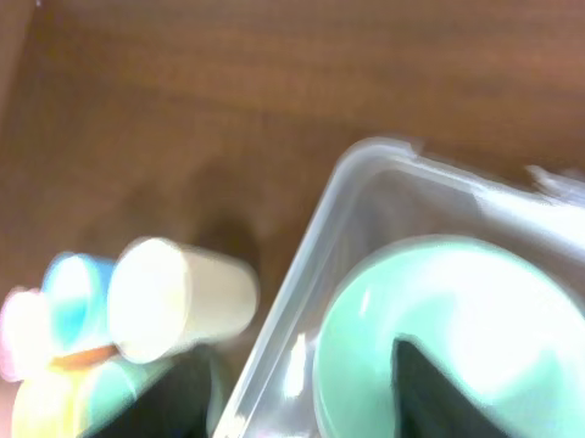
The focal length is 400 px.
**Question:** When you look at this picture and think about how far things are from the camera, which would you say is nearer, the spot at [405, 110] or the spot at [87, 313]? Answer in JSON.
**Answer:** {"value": "spot at [405, 110]"}

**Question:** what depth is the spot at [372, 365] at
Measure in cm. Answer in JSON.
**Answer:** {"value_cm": 22.1}

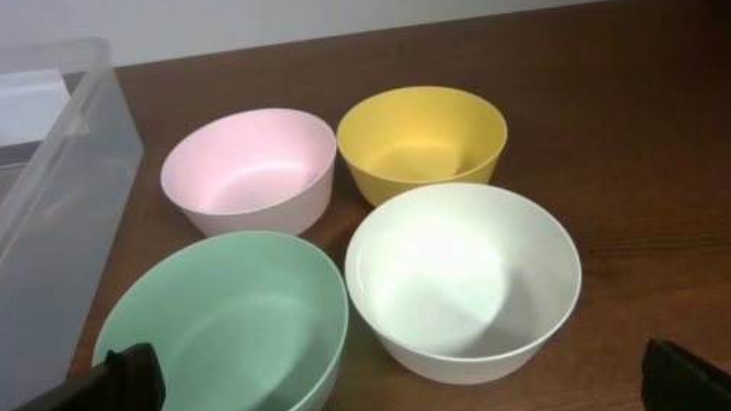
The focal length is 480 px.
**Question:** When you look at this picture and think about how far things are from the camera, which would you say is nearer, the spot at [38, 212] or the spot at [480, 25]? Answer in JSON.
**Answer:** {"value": "spot at [38, 212]"}

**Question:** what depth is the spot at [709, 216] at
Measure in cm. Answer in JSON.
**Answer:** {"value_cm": 31.0}

